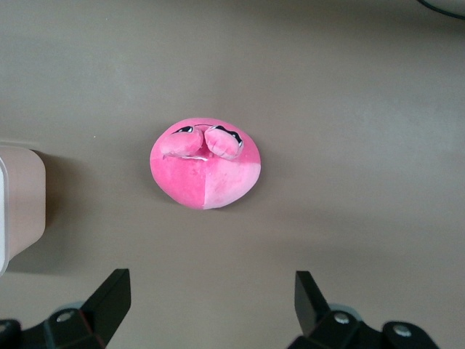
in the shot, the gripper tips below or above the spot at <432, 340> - above
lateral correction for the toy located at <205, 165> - left: 2.9cm
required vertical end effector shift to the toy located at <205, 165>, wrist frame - up: 4.5cm
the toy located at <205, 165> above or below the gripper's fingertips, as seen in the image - above
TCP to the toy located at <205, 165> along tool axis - 26.0cm
